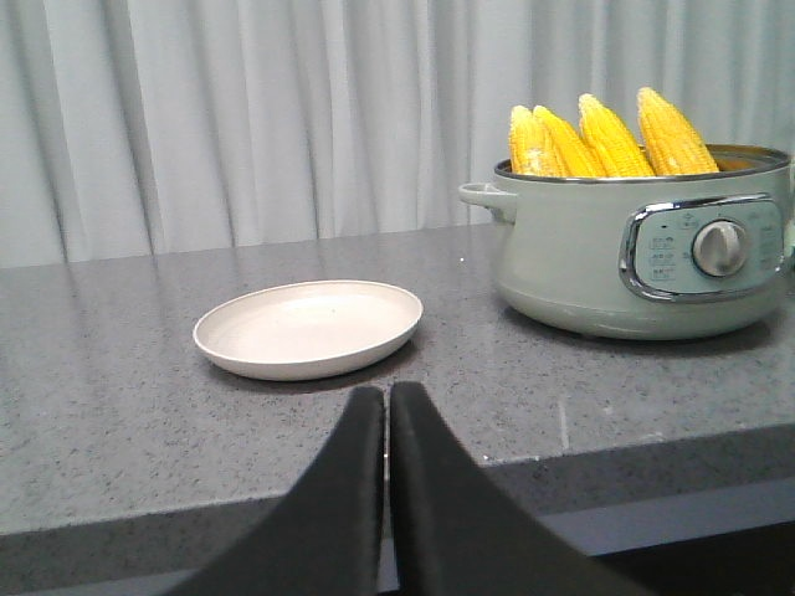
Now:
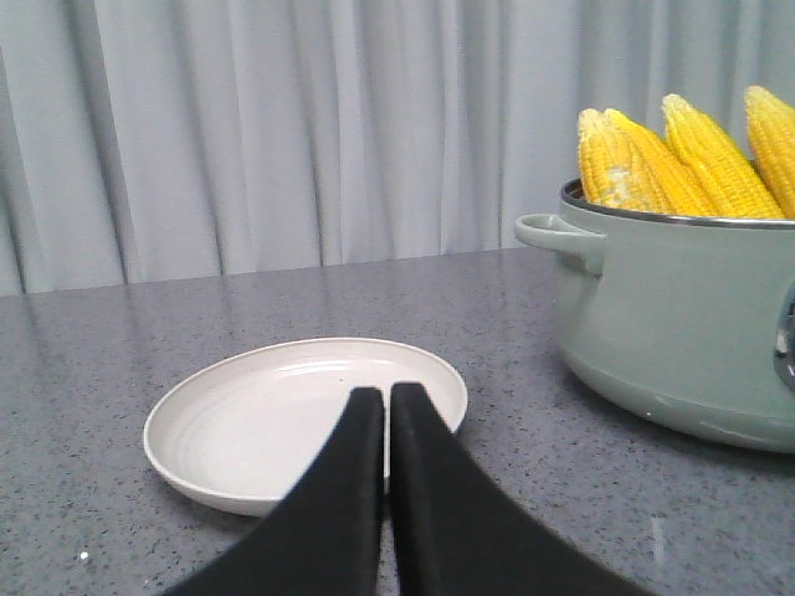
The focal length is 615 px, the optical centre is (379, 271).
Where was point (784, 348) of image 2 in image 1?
[624, 265]
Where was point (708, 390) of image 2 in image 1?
[580, 295]
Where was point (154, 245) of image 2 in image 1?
[177, 221]
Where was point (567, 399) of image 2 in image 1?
[498, 318]
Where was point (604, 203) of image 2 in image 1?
[522, 173]
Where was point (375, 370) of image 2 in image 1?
[358, 302]
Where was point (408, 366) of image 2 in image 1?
[382, 299]
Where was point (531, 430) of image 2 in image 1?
[468, 335]
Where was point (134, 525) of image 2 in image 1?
[191, 390]
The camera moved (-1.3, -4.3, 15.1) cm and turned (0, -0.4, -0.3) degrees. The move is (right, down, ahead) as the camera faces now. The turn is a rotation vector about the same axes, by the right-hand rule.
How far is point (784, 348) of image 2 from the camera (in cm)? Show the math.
Same point in image 1: (624, 265)
Lens distortion: small
Corrected for the turn = (624, 265) rotated by (0, 0.4, 0.3) degrees = (629, 266)
Shift in x = 629 − 784 = -155 px
Pixels from centre = 629 − 379 = 250 px
Depth = (focal length × move right − pixels from centre × move ahead) ÷ shift = (615 × (-1.3) − 250 × 15.1) ÷ (-155) = (-799.5 − 3775) ÷ (-155) = -4574.5 ÷ (-155) = 29.5 cm
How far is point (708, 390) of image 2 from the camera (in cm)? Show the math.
Same point in image 1: (580, 295)
Lens distortion: small
Corrected for the turn = (580, 295) rotated by (0, 0.4, 0.3) degrees = (585, 296)
Shift in x = 585 − 708 = -123 px
Pixels from centre = 585 − 379 = 206 px
Depth = (focal length × move right − pixels from centre × move ahead) ÷ shift = (615 × (-1.3) − 206 × 15.1) ÷ (-123) = (-799.5 − 3110.6) ÷ (-123) = -3910.1 ÷ (-123) = 31.8 cm
